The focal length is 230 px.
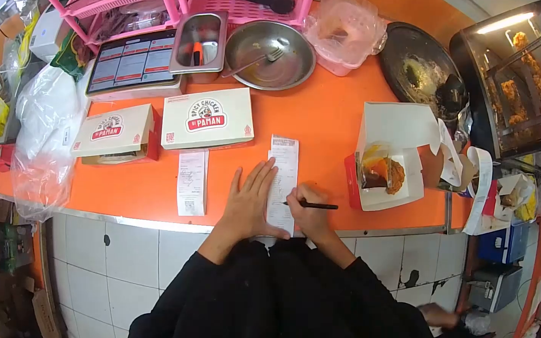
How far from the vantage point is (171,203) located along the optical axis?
0.449 meters

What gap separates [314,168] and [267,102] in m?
0.181

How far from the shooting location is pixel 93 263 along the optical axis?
1.133m

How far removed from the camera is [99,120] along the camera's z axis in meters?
0.389

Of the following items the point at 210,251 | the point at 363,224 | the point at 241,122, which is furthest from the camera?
the point at 363,224

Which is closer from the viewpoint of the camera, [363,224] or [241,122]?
[241,122]

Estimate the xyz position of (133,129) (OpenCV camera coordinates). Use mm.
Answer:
(-254, -76, 378)

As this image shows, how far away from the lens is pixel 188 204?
0.440 meters

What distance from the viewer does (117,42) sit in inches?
17.47

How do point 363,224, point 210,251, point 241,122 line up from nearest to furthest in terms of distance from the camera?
1. point 210,251
2. point 241,122
3. point 363,224

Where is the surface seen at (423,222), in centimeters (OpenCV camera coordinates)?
(39.9, 13.5, 50.1)

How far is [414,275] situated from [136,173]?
1.791 meters

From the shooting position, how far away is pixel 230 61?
1.637 feet

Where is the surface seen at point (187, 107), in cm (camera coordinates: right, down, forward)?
(-15.9, -12.0, 41.8)

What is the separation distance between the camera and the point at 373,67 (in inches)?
21.46

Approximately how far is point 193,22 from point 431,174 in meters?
0.703

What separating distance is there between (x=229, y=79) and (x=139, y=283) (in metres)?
1.337

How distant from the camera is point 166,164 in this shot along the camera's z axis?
46.1cm

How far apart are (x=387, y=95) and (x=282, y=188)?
381 mm

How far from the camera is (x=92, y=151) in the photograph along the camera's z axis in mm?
347

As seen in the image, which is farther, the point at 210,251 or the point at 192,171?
the point at 192,171

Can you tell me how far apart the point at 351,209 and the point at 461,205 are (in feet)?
1.310

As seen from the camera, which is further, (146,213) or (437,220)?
(437,220)
